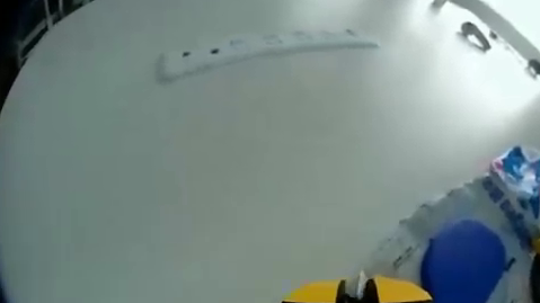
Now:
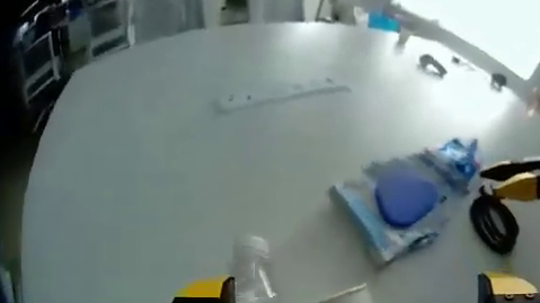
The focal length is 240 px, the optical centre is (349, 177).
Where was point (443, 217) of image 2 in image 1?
[507, 297]
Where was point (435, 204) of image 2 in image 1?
[501, 275]
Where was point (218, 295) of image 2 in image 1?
on the gripper
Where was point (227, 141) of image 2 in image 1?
[155, 139]
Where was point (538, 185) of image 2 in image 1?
moved
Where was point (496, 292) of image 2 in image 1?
on the gripper
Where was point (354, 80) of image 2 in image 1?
[387, 37]
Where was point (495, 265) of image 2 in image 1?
out of view
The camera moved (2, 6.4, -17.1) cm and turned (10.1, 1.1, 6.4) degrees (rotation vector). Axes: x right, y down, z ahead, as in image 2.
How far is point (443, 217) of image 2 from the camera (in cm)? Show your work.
Same point in image 1: (507, 297)
Lens distortion: too large to triangulate
Depth by eye ≈ 32.1 cm
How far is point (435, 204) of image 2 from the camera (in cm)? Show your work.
Same point in image 1: (501, 275)
Lens distortion: too large to triangulate
Depth by eye ≈ 33.2 cm
